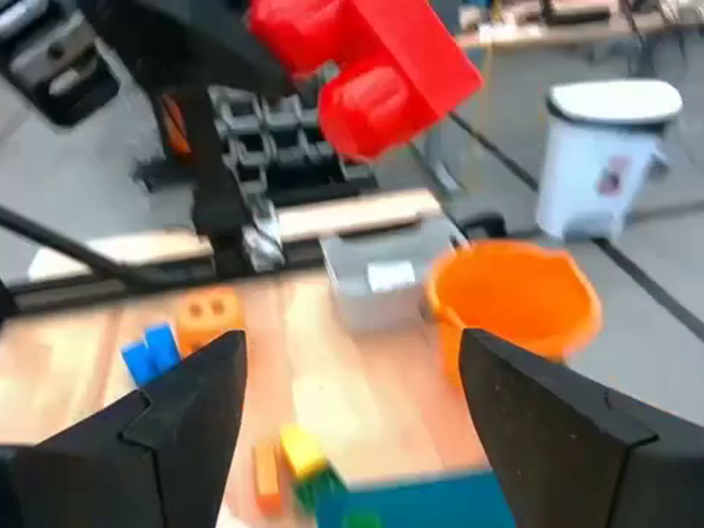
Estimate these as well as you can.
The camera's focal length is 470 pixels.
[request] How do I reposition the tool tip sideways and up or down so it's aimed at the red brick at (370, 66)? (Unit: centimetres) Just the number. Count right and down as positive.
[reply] 0.8, -6.2
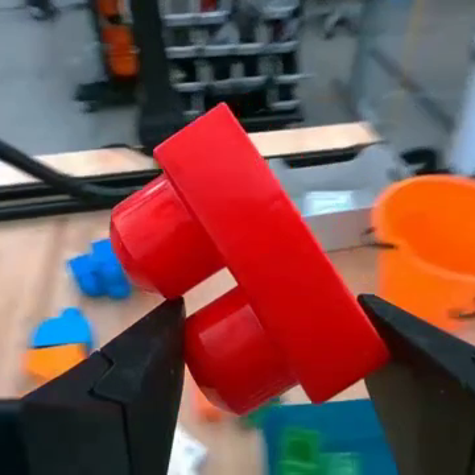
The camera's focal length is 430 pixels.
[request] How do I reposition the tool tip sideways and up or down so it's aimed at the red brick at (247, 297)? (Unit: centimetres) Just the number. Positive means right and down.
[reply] -0.7, -1.4
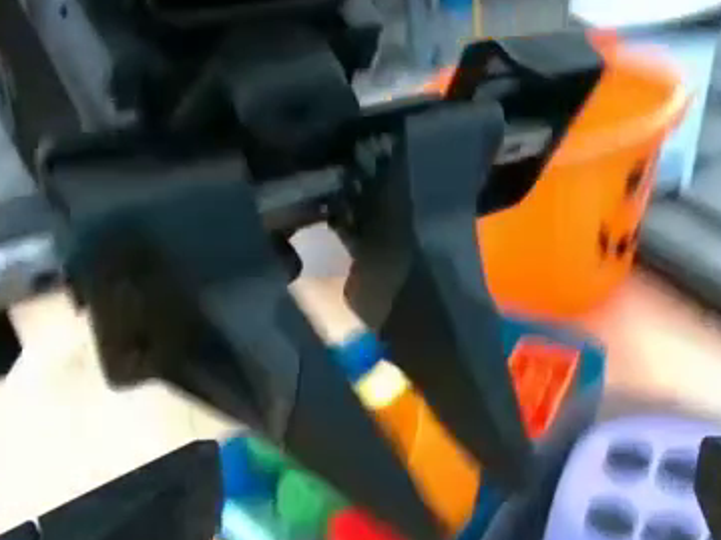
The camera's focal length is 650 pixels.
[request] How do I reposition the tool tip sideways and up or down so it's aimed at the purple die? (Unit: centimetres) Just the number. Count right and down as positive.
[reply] 7.0, 7.3
